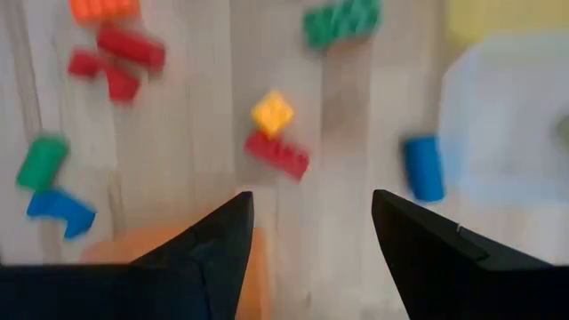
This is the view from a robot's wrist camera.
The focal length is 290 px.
Which is at a greater distance from the camera, the point at (234,290) or the point at (525,124)? Answer: The point at (525,124).
how much behind the point at (393,187) is the point at (125,208)
Use inches. Answer: About 1.9 inches.
Find the distance between the point at (436,87) and the camera. Use inches. Answer: About 10.9 inches.
What is the distance between the camera and the point at (244,228)? Use inches. Answer: About 3.5 inches.
How far does the point at (495,227) lie from the point of view of this shot? Use inches. Answer: About 11.4 inches.
